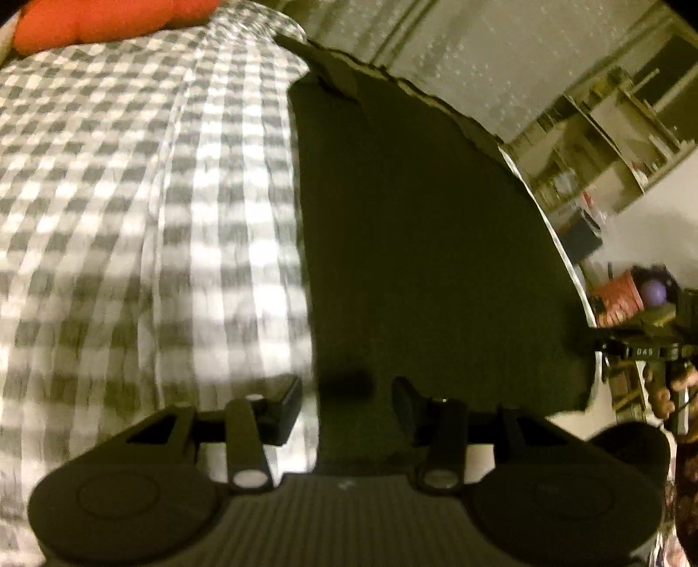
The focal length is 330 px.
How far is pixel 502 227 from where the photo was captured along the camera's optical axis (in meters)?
0.342

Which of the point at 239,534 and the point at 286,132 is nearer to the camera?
the point at 239,534

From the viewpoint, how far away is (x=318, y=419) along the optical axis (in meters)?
0.157

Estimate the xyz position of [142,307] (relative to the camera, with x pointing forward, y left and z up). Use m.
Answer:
(0.139, 0.099, 0.000)

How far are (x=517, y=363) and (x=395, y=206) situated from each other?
170mm

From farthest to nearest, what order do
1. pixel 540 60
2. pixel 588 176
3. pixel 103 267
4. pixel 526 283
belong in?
pixel 588 176 > pixel 540 60 > pixel 526 283 > pixel 103 267

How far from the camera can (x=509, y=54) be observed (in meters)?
1.315

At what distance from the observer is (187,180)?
179mm

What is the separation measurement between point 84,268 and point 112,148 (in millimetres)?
104

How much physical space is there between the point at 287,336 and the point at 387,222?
0.124 metres

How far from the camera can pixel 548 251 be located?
1.287ft

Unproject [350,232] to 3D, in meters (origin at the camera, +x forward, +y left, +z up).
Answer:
(0.215, -0.005, 0.051)

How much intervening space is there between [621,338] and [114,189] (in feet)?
1.680

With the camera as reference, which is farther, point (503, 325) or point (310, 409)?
point (503, 325)

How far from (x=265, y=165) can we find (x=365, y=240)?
88 mm

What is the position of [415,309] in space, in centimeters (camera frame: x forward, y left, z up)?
(21.4, -4.7, 0.0)

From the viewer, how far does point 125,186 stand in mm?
168

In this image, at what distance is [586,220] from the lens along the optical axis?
1219 millimetres

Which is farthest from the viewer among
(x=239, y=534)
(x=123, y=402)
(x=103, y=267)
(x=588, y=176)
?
(x=588, y=176)

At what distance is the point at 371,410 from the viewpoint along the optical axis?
0.171 m

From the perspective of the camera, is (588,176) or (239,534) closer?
(239,534)

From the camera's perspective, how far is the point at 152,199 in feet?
0.549

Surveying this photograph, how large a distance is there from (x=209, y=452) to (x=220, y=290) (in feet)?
0.262
